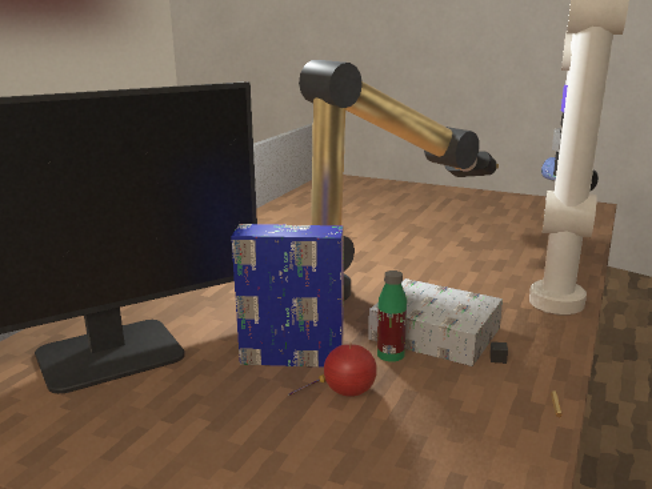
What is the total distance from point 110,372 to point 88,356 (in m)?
0.074

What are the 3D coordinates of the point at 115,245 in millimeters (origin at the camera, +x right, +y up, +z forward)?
(-342, -2, 1064)

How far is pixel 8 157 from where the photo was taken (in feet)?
3.106

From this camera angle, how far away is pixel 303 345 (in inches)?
41.84

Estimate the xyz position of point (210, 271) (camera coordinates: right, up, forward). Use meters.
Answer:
(-0.207, -0.048, 1.165)

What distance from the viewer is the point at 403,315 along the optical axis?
1.066 m

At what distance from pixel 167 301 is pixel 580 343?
80.0 centimetres

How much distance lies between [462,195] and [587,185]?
87.8 cm

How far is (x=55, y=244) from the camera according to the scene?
1.015 meters

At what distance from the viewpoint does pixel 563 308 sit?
123.9 cm

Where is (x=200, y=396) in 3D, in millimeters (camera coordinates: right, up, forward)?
(-193, -234, 997)

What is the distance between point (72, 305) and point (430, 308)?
1.967 feet

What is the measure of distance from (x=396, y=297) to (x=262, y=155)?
98.1 centimetres

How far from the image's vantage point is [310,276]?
3.344 ft

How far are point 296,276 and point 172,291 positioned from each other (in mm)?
254

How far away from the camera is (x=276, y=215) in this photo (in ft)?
6.133

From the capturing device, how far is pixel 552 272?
1.249m

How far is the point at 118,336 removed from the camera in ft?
3.681
